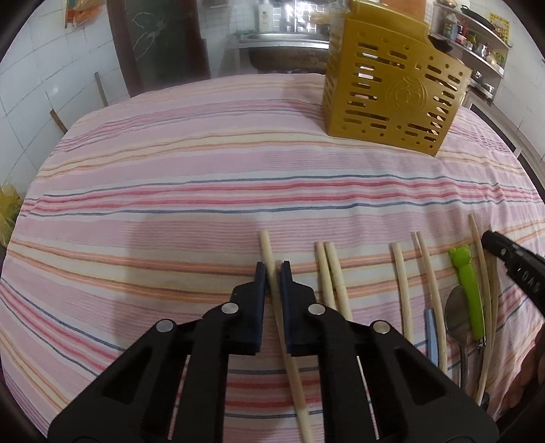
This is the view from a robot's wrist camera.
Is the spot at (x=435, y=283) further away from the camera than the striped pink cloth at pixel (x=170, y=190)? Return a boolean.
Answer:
false
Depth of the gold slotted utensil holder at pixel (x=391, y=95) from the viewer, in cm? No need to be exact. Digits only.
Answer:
16
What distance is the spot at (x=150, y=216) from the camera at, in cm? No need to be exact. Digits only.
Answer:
15
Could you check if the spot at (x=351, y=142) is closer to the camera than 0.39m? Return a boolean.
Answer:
true
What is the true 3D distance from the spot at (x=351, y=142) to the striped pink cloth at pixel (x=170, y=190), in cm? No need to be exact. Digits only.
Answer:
18
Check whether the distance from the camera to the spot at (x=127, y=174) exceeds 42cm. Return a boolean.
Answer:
false
